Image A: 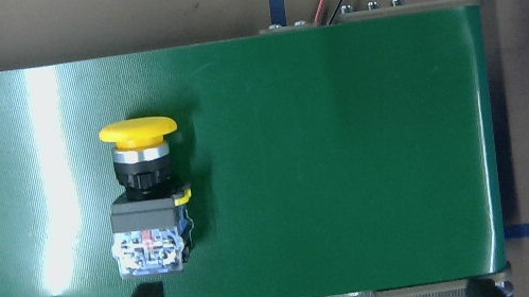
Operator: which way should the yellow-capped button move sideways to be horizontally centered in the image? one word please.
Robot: right
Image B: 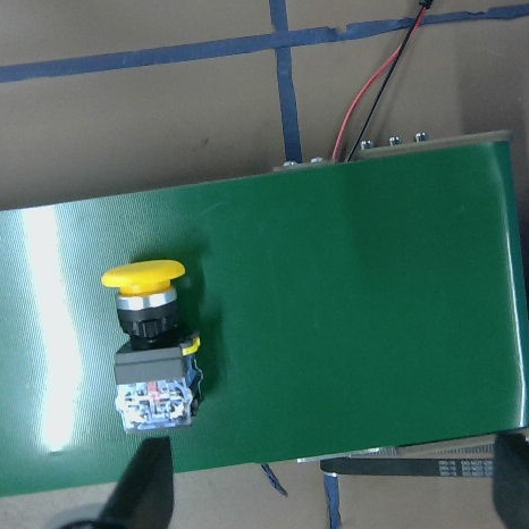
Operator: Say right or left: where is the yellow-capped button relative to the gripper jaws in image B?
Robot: left
